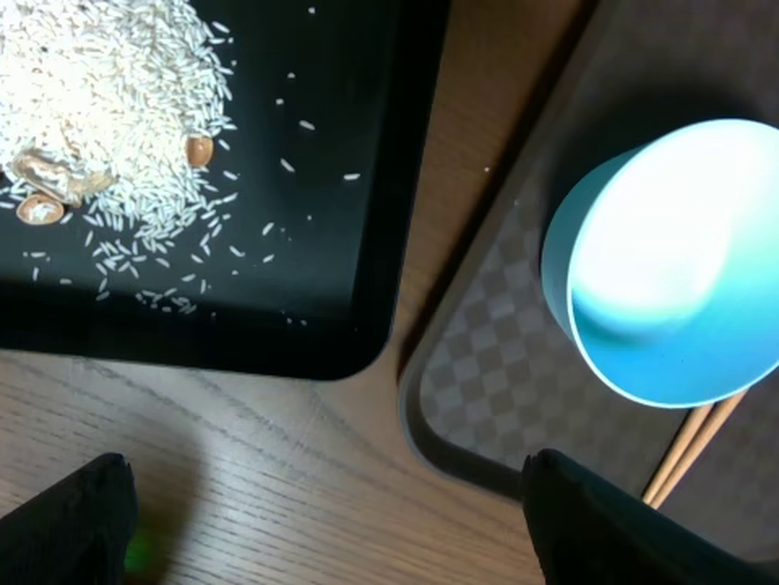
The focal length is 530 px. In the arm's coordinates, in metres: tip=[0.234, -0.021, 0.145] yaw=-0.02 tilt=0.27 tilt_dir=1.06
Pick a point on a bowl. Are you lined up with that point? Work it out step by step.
Bowl: at (690, 249)
Going straight down, the gripper lands at: (279, 294)
Gap right in the picture ≈ 0.202 m
Gap up in the picture ≈ 0.022 m
Picture right, in the arm's axes = (cos(yaw), sin(yaw)) = (cos(-0.02), sin(-0.02)) = (1.000, -0.020)
Picture up, in the arm's axes = (-sin(yaw), cos(yaw)) = (0.020, 1.000)
Move = gap right × picture right + gap up × picture up = 0.202 × (1.000, -0.020) + 0.022 × (0.020, 1.000) = (0.202, 0.018) m
New position = tip + move = (0.234, -0.021) + (0.202, 0.018) = (0.436, -0.003) m
Distance to move = √(0.202² + 0.018²) = 0.203 m
Lined up (within 0.02 m)? 0.203 ≥ 0.02, so no
